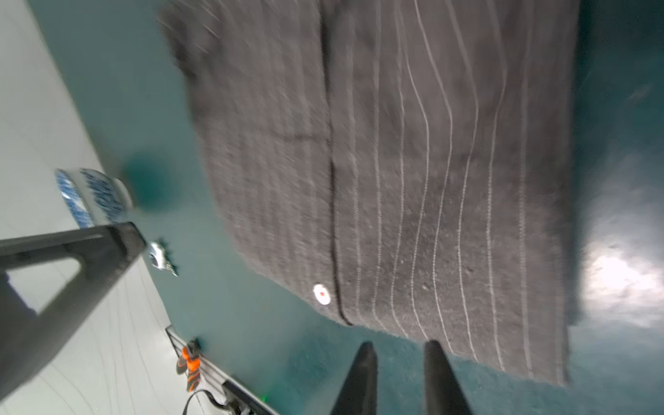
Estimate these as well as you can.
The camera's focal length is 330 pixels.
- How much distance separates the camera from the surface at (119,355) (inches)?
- 29.2 inches
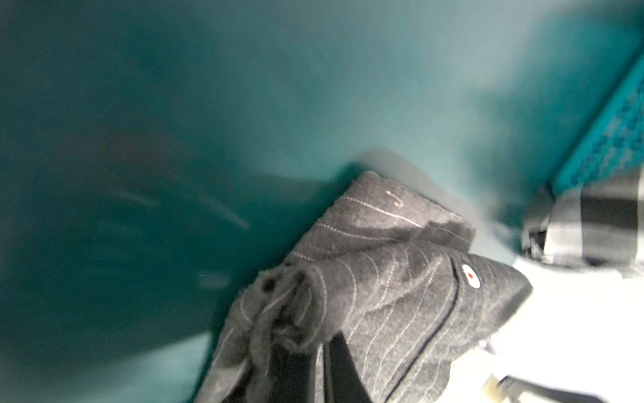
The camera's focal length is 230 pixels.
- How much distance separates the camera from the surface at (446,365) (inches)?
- 7.1 inches
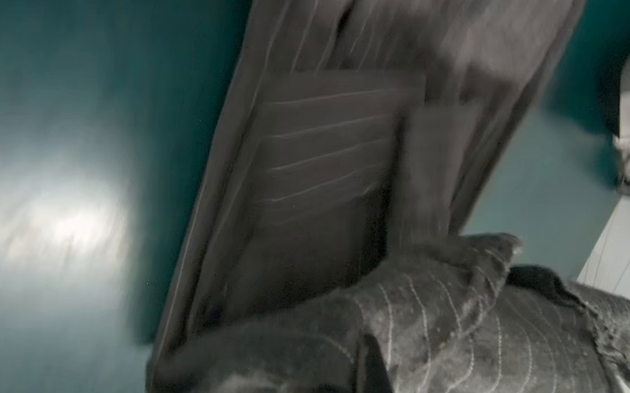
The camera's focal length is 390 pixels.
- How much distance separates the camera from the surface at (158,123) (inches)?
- 5.9 inches
